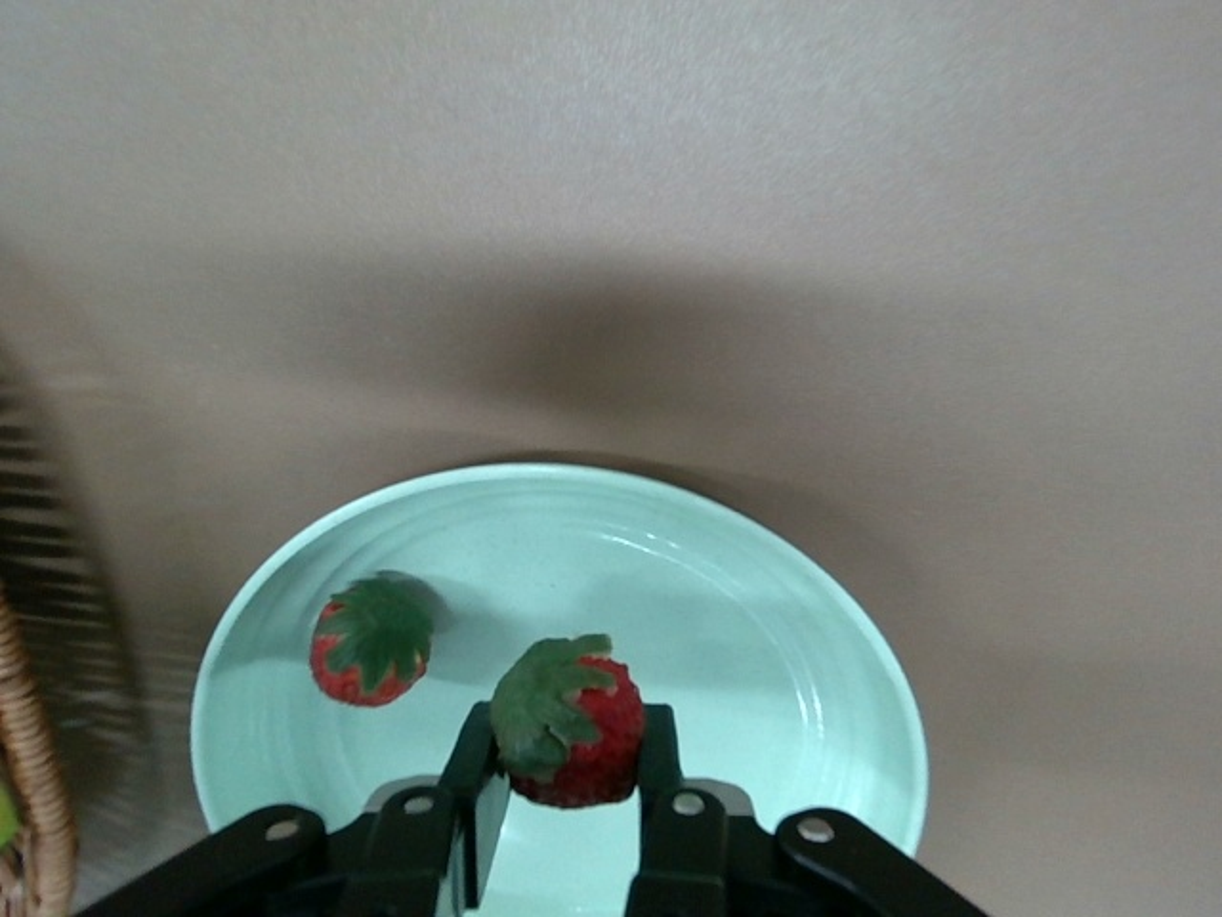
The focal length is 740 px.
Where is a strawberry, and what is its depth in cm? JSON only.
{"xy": [566, 705], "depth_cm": 14.0}
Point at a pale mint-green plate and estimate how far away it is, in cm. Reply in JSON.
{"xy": [778, 677], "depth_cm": 20.7}
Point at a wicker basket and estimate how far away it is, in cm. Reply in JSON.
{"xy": [41, 864], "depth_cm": 20.5}
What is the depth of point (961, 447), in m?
0.188
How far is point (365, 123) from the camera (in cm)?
16.8
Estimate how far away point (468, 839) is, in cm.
12.5
